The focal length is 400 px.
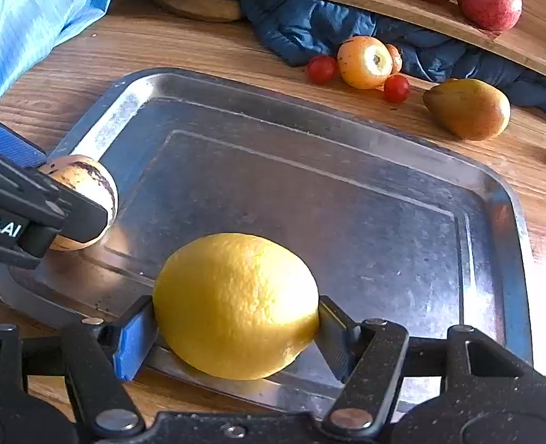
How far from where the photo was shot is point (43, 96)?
0.26m

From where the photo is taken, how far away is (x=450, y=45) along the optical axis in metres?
0.35

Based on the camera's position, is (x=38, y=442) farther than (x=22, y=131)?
No

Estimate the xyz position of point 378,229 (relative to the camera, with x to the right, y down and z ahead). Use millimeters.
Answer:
(64, 5, 238)

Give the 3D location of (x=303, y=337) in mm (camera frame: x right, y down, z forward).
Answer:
(10, 37, 124)

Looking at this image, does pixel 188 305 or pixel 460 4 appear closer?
pixel 188 305

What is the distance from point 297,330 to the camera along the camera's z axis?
0.399 feet

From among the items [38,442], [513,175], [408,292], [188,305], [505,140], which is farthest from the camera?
[505,140]

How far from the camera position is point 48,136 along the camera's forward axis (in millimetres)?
236

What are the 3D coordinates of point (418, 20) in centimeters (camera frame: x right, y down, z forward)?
(14.1, -18.7, 32.5)

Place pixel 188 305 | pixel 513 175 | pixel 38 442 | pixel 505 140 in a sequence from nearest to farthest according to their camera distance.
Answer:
1. pixel 38 442
2. pixel 188 305
3. pixel 513 175
4. pixel 505 140

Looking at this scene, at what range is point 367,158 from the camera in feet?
0.90

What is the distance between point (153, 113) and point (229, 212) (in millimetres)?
98

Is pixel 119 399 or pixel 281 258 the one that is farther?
pixel 281 258

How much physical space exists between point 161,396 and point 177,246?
0.08 meters

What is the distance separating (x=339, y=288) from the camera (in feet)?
0.69

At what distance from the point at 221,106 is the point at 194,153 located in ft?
0.17

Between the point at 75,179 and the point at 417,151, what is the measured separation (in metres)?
0.23

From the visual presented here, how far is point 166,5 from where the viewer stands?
364 millimetres

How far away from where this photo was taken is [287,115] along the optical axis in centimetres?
27.5

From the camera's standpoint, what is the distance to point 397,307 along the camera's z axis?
0.21m

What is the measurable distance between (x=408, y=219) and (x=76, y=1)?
0.33 metres

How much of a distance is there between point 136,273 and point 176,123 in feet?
0.39
